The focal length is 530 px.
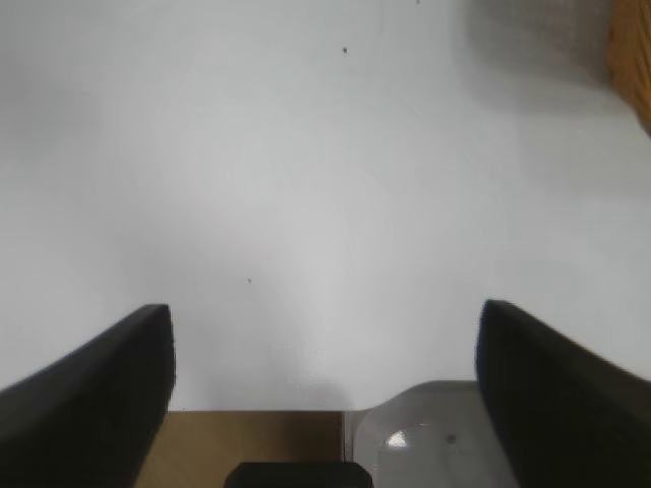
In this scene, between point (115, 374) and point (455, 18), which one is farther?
point (455, 18)

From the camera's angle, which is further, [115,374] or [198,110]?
[198,110]

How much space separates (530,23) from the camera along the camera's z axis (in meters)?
0.330

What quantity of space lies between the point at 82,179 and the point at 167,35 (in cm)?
10.6

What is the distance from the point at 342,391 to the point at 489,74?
23.2cm

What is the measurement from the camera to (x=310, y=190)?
13.47 inches

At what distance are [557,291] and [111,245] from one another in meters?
0.299

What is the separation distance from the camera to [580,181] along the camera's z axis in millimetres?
346

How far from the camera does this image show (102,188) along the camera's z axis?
338 mm

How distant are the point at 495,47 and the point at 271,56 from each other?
14.1 centimetres

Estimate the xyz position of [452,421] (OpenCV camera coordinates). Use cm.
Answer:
(8.4, 13.4, 37.0)

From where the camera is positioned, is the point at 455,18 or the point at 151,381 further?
the point at 455,18

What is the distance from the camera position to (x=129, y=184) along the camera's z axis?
0.338 meters

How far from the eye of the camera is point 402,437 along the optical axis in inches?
14.59

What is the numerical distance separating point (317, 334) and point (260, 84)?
16.8 centimetres

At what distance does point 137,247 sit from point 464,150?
0.222 m

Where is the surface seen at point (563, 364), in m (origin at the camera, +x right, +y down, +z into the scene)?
(0.039, 0.023, 0.089)

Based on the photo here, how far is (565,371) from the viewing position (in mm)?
87

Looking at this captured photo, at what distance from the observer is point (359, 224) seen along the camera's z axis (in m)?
0.346

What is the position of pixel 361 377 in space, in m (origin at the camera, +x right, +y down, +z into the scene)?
(0.020, 0.102, 0.362)

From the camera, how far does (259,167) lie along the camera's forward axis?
33.9 cm
